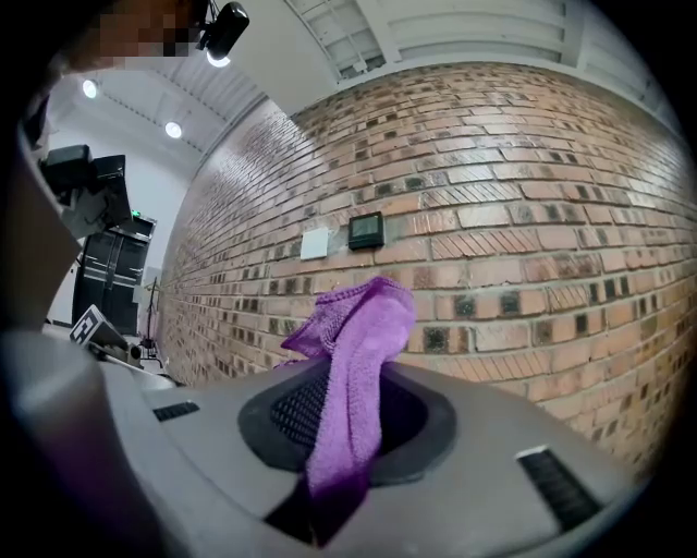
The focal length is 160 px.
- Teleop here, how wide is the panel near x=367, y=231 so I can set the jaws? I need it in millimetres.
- 91 millimeters
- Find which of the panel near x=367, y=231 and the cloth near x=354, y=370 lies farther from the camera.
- The panel
